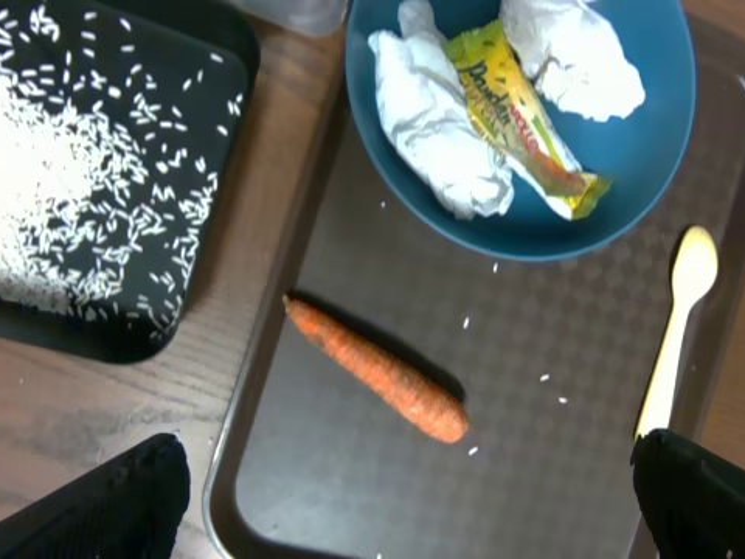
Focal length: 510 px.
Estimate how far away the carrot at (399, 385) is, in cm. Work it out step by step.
Actual size ≈ 12.9 cm
Edges: (285, 299), (464, 433)
Size in pixels = √((464 - 285)² + (433 - 299)²) = 224 px
Depth = focal length × actual size / size in pixels = 510 × 12.9 / 224 = 29.4 cm
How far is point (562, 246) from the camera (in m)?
0.28
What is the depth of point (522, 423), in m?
0.33
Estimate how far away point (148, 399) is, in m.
0.28
